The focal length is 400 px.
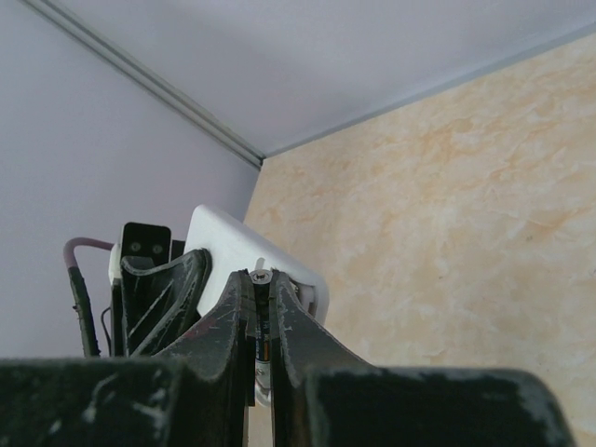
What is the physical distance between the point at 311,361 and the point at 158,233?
28.9 cm

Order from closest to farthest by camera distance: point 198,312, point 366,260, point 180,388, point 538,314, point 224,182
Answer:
point 180,388, point 198,312, point 538,314, point 366,260, point 224,182

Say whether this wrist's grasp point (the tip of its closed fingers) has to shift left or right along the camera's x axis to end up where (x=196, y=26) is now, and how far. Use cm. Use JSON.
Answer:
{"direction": "left", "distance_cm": 15.9}

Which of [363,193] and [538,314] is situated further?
[363,193]

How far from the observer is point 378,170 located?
641 mm

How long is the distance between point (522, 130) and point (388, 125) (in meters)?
0.22

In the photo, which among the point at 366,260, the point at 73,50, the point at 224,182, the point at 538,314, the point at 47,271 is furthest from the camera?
the point at 224,182

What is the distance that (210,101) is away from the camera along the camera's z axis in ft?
2.73

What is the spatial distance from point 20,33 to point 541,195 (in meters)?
0.82

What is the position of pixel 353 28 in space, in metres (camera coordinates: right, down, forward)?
(0.081, -0.288, 0.600)

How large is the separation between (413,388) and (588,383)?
1.328 feet

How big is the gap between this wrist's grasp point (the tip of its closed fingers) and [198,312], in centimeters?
7.9

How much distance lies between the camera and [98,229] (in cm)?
70.3

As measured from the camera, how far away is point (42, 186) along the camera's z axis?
0.65m

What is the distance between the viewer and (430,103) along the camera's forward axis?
633 millimetres

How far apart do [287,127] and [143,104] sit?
0.29 metres

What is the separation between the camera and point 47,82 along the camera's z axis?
2.214ft

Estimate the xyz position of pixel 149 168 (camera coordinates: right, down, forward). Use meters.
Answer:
(-0.297, -0.110, 0.787)

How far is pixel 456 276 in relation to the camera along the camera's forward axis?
468 millimetres

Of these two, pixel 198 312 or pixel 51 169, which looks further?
pixel 51 169

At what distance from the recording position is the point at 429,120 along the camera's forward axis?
617 millimetres

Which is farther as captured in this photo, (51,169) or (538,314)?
(51,169)

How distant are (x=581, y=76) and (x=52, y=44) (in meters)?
0.81

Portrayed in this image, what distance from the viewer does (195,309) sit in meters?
0.21

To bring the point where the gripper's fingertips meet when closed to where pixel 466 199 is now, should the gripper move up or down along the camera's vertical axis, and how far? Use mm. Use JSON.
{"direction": "up", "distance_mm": 51}

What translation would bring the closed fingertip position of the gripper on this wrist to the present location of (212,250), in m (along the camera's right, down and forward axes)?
(-0.031, -0.007, 0.056)

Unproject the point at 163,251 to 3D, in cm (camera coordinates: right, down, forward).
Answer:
(-11.3, 2.4, 33.2)
